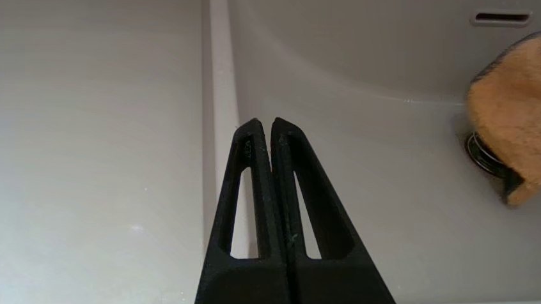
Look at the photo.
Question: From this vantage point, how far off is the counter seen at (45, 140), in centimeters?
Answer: 30.6 cm.

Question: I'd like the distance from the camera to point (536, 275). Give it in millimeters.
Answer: 368 mm.

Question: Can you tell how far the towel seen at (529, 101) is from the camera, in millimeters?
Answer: 367 mm.

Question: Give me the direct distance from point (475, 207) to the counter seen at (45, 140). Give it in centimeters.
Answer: 38.6 cm.

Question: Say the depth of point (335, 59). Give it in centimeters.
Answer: 46.7 cm.

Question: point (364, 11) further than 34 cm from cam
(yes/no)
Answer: Yes.

